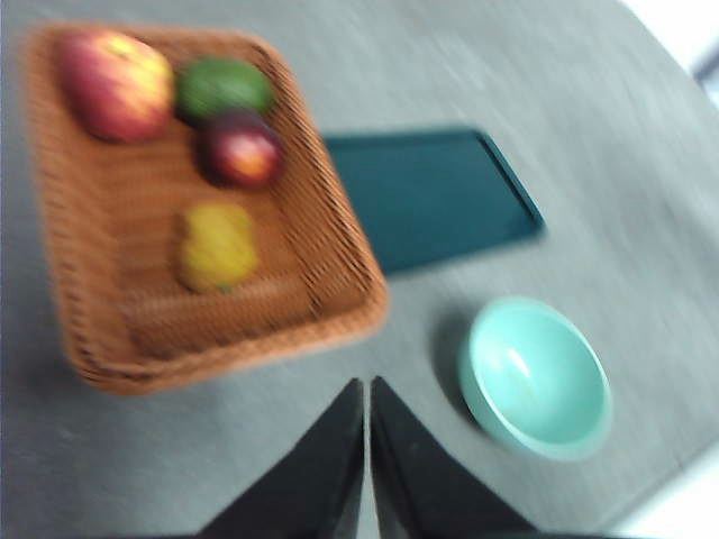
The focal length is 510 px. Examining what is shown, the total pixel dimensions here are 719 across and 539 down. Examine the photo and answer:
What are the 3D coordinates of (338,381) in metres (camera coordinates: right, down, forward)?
(-0.022, 0.083, 0.380)

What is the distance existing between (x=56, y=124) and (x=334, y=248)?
204 millimetres

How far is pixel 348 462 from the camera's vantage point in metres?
0.091

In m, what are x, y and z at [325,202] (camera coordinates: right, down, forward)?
(-0.033, -0.052, 0.392)

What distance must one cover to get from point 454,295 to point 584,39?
63.8 cm

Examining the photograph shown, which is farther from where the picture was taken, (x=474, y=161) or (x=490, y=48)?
(x=490, y=48)

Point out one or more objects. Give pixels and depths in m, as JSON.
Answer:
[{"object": "yellow-brown fruit", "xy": [219, 246], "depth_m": 0.337}]

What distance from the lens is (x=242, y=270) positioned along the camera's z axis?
34.1cm

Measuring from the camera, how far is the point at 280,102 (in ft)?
1.421

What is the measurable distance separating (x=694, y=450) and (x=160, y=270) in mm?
492

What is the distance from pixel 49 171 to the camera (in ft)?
1.036

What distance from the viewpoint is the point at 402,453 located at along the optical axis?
8.6 cm

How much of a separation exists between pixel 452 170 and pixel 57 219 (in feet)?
1.240

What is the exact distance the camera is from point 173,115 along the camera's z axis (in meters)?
0.432

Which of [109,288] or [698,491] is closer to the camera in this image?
[109,288]

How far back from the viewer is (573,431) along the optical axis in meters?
0.385

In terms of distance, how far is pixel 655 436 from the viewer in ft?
1.528

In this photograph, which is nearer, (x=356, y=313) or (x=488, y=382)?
(x=356, y=313)
